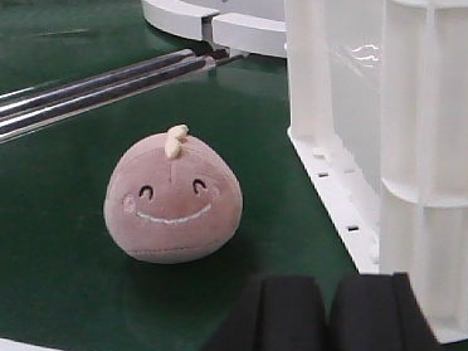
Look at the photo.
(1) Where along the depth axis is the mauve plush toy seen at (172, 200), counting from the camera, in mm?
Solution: 353 mm.
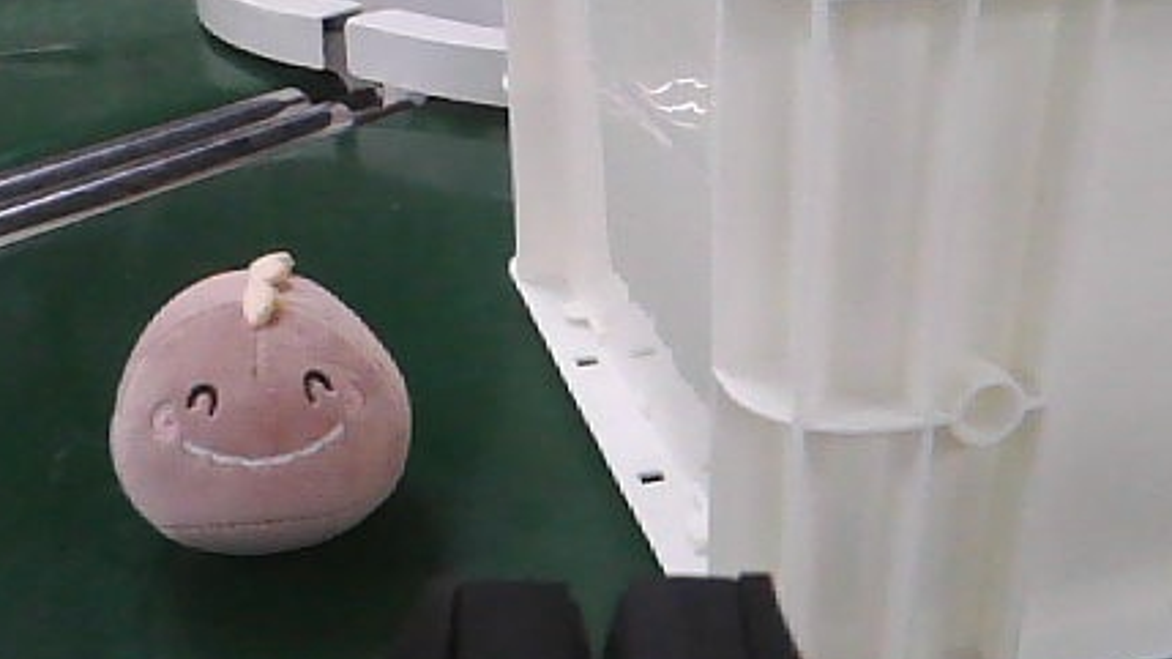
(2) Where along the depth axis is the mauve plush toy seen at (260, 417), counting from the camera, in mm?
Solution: 353 mm.
